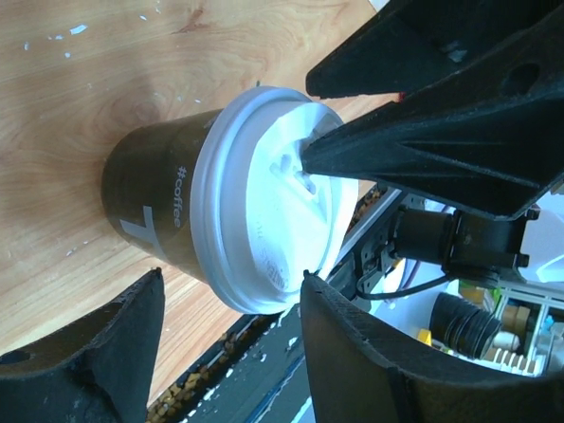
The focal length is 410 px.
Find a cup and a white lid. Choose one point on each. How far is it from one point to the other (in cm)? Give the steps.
Cup: pixel (215, 201), depth ~ 13.4 cm
White lid: pixel (271, 212), depth ~ 14.6 cm
Offset in the image plane ~ 2.0 cm
Depth offset = 14.6 - 13.4 = 1.2 cm
Distance = sqrt(offset in the image plane**2 + depth offset**2) = sqrt(2.0**2 + 1.2**2) = 2.3 cm
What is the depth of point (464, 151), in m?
0.134
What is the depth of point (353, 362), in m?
0.083
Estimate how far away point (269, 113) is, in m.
0.141
